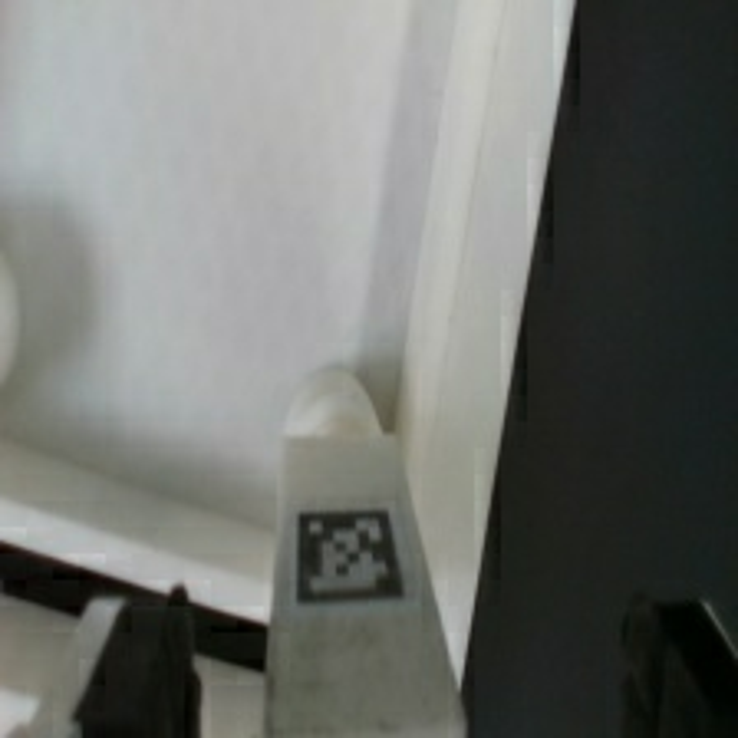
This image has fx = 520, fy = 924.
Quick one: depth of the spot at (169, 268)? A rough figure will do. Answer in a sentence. The spot at (169, 268) lies at roughly 16 centimetres from the camera.
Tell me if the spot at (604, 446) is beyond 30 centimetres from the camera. no
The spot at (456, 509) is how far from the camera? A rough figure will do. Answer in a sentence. The range from the camera to the spot at (456, 509) is 15 centimetres.
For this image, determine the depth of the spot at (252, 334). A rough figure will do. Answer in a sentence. The spot at (252, 334) has a depth from the camera of 17 centimetres.
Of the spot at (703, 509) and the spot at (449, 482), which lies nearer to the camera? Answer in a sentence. The spot at (703, 509) and the spot at (449, 482) differ in depth, and the closer of them is the spot at (449, 482).
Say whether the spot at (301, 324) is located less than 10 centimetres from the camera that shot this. no
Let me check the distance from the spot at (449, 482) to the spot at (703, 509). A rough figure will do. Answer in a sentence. The straight-line distance between the spot at (449, 482) and the spot at (703, 509) is 11 centimetres.
